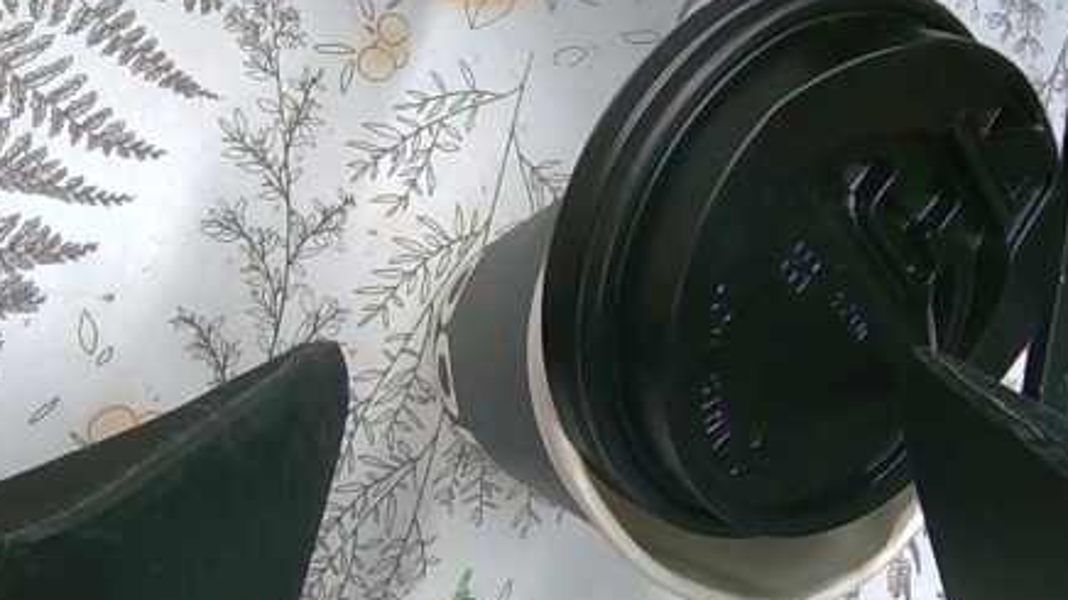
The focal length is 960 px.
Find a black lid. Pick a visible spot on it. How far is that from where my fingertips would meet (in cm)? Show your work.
Where the fingertips would meet: pixel (623, 370), depth ≈ 14.9 cm
Black lid: pixel (812, 189), depth ≈ 13.1 cm
Ahead = object depth − fingertip depth = 13.1 − 14.9 = -1.8 cm
Right of the fingertips ≈ 2.6 cm
Down from the fingertips ≈ -2.7 cm
Distance = √(ahead² + right² + down²) = √((-1.8)² + 2.6² + (-2.7)²) = 4.2 cm
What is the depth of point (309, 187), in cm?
23.2
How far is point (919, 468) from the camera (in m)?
0.141
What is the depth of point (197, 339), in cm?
21.7
